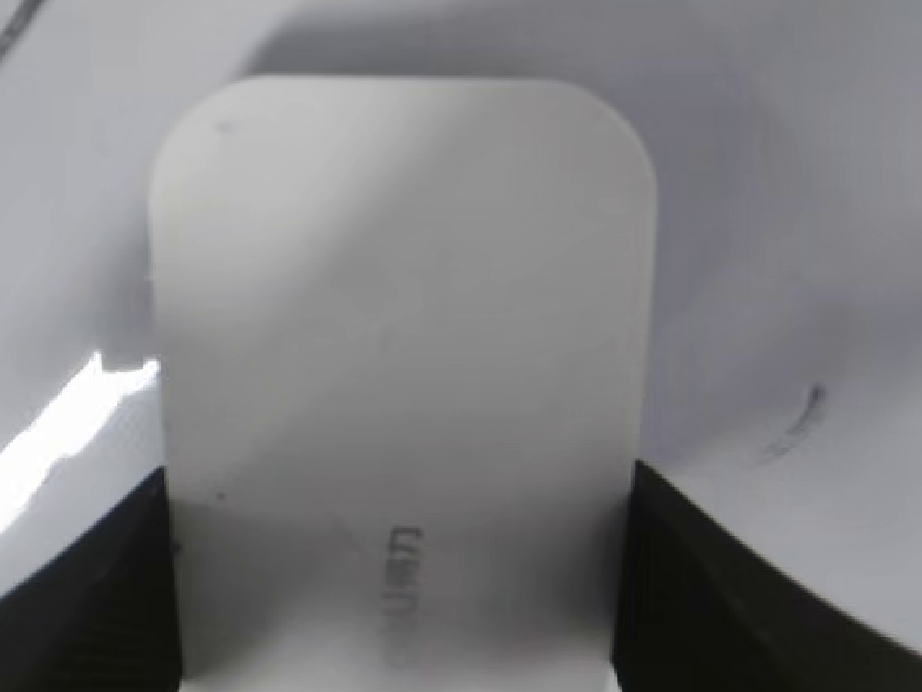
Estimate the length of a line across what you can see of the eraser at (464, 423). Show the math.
Real size ≈ 6.2 cm
Endpoints: (164, 423), (638, 423)
Size in pixels = 638 - 164 = 474 px
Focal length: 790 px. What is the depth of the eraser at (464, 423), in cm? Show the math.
Depth = focal length · real size / size in pixels = 790 · 6.2 / 474 = 10.3 cm
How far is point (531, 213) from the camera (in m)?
0.097
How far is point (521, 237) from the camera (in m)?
0.098
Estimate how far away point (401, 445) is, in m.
0.105
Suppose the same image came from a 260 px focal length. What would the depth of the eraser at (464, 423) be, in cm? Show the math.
Depth = focal length · real size / size in pixels = 260 · 6.2 / 474 = 3.4 cm
